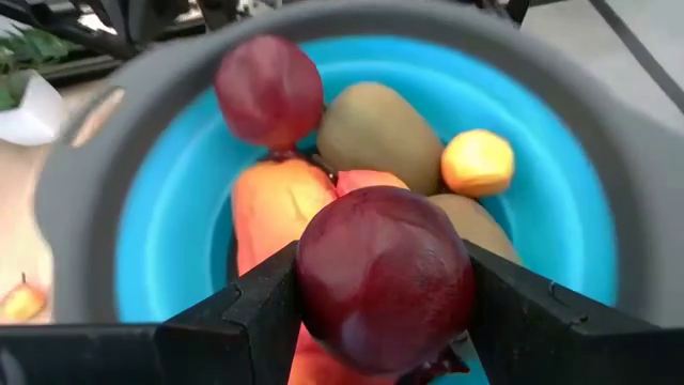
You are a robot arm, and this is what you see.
| finger-to-fruit near x=386, y=278 gap | 3.2 centimetres. |
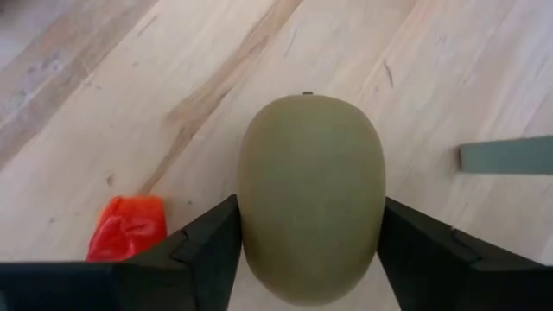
| finger-to-brown-green oval fruit near x=312, y=177 gap | 2.9 centimetres. |
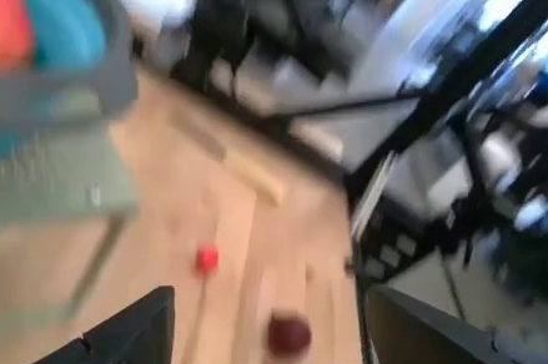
| finger-to-dark red ball fruit near x=287, y=329 gap | 33.4 centimetres. |
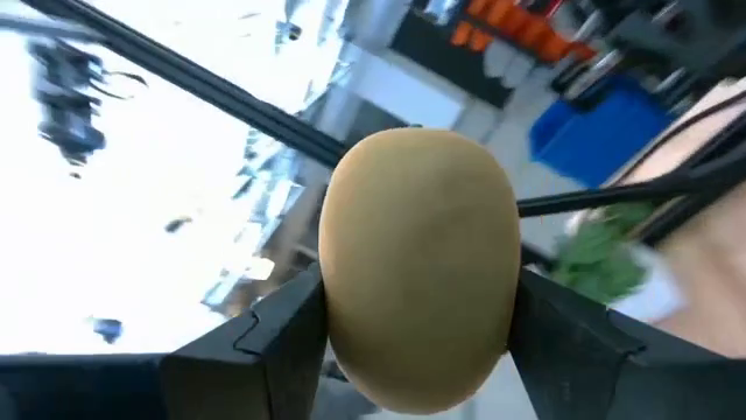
| finger-to-brown-green oval fruit near x=421, y=237 gap | 3.0 centimetres. |
